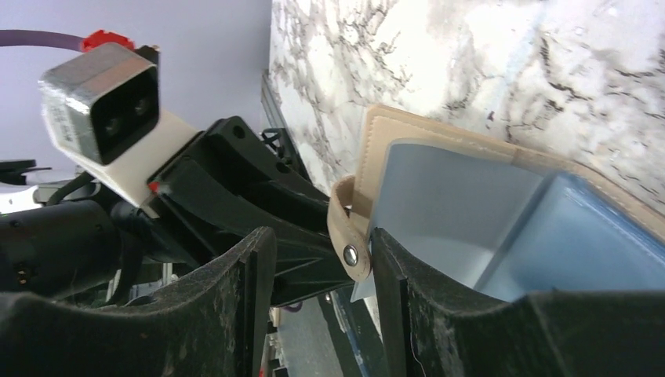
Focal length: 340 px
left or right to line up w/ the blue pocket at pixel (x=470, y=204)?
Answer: right
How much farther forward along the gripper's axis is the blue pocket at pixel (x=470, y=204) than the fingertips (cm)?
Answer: 0.7cm
